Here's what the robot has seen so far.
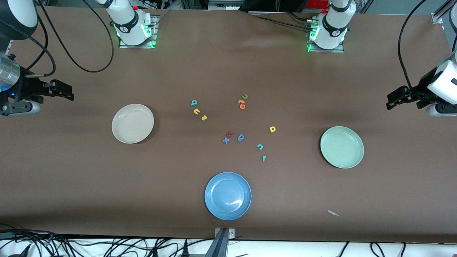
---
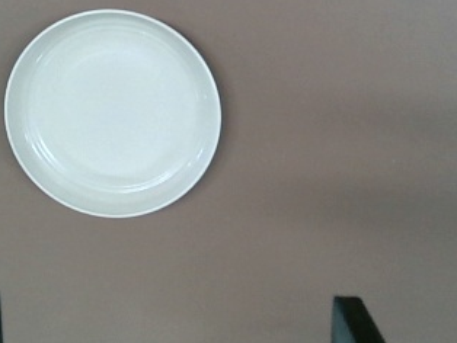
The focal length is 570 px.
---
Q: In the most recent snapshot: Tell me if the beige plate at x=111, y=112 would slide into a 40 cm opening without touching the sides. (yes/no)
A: Yes
